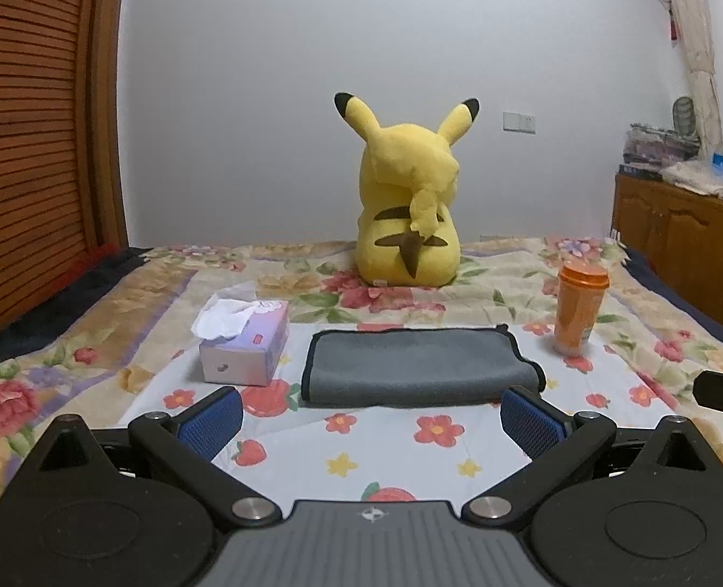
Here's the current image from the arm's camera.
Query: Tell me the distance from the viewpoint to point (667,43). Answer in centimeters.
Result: About 140.5 centimeters
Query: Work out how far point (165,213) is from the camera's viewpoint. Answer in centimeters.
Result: About 180.2 centimeters
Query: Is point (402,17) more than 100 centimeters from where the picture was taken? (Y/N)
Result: Y
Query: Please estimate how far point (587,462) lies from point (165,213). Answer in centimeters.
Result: About 205.7 centimeters
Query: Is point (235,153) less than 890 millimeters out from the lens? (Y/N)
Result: N
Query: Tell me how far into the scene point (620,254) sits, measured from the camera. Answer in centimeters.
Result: About 102.3 centimeters
